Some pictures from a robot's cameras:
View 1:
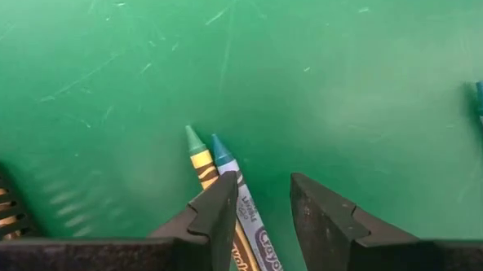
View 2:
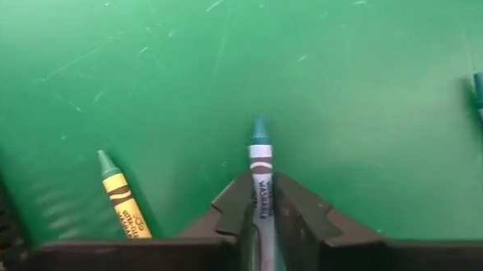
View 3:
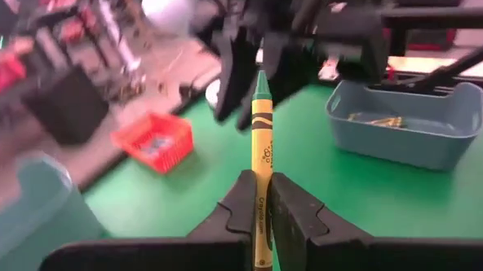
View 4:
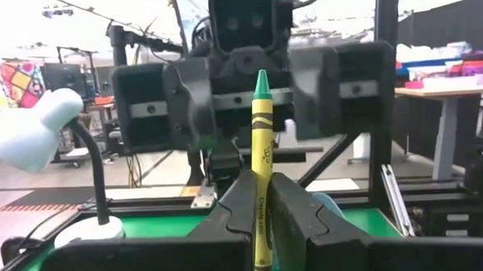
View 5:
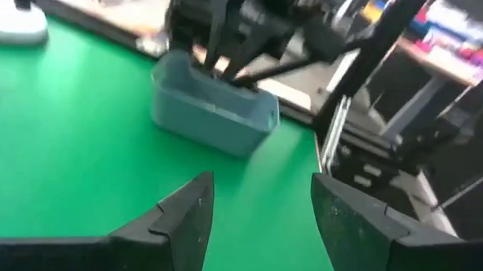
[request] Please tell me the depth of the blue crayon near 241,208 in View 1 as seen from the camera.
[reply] approximately 11.0 cm
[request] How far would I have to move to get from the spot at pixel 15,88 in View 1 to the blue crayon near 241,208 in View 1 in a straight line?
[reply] approximately 12.2 cm
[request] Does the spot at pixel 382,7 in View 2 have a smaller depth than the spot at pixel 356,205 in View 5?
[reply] no
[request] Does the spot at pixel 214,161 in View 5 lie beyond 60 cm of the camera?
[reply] no
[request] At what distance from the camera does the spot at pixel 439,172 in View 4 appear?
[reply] approximately 213.0 cm
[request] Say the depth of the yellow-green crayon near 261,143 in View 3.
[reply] approximately 10.2 cm
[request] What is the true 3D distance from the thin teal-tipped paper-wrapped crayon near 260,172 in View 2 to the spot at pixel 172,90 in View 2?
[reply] approximately 5.2 cm
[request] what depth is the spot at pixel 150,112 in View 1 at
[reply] approximately 11.9 cm
